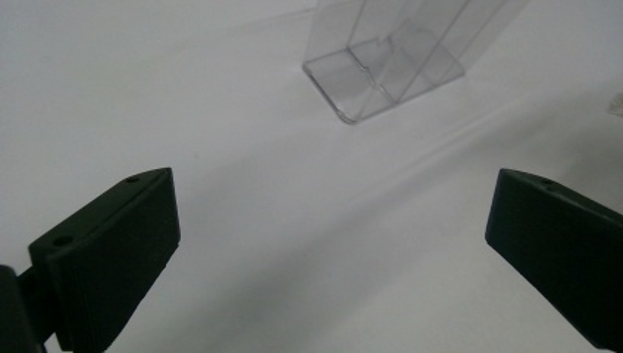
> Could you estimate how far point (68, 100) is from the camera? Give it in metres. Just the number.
0.17
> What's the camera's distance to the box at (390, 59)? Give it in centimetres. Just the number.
17
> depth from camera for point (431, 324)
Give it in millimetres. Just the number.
158
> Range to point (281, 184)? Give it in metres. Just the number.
0.18
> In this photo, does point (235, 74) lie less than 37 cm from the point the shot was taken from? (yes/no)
Yes.
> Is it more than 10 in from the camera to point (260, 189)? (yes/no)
No.
